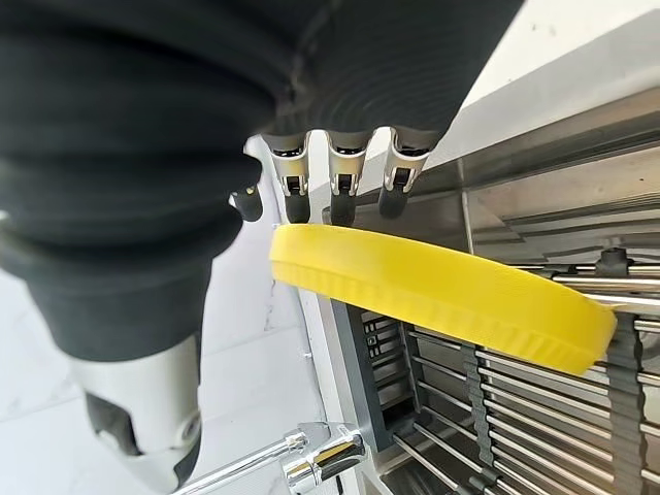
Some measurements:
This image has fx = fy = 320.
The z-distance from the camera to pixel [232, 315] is 0.477 m.
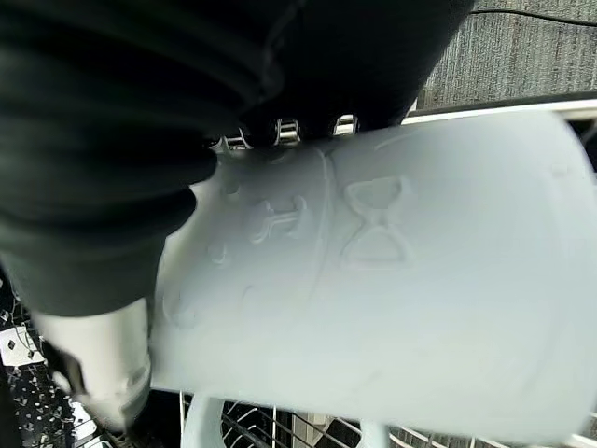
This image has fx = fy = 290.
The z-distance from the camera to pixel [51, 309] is 0.064 m.
